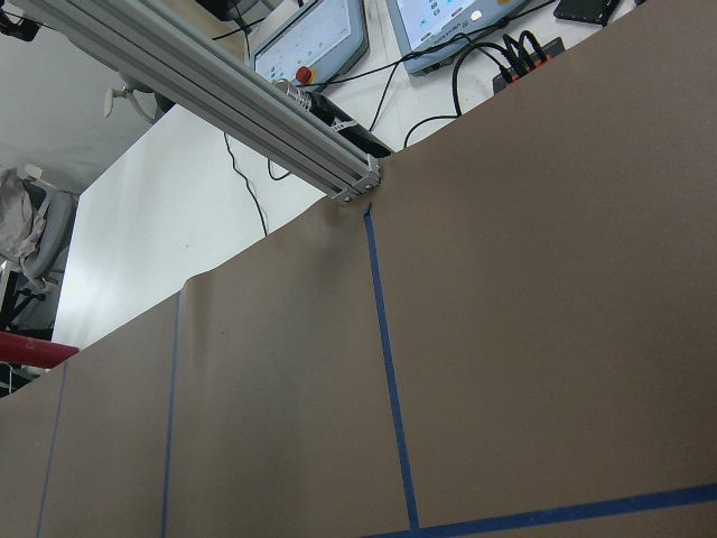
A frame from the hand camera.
- Next: depth of the spot at pixel 232,415 minus depth of the spot at pixel 593,325. Use inches. Number only.
= 10.0
- The spot at pixel 473,311 or the spot at pixel 361,133, which one's closer?
= spot at pixel 473,311
- What depth would a depth sensor at the camera report for the spot at pixel 94,365 (inches)? Number only.
= 38.4
- What's the z-distance of the spot at pixel 66,480 from the camera (inches)? Number only.
= 35.7
- Tell me how far it is between the spot at pixel 94,365 and the spot at pixel 157,445. Use inches. Number only.
= 12.1
- depth from camera for the spot at pixel 157,445
Use inches. Number only.
= 29.8
